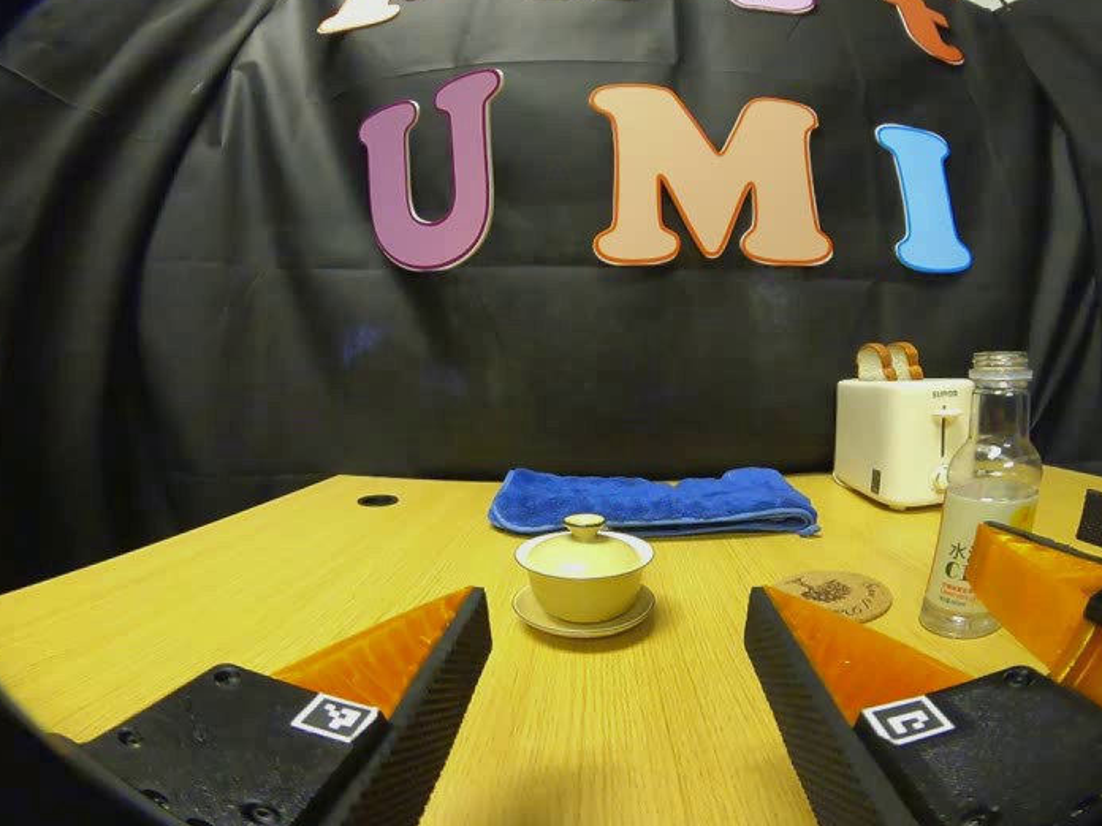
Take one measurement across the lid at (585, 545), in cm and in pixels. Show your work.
Real size ≈ 6.7 cm
Opposite edges: (531, 545), (637, 545)
Size in the image = 637 − 531 = 106 px
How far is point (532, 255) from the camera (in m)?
0.68
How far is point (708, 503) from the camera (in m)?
0.48
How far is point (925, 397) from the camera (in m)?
0.48
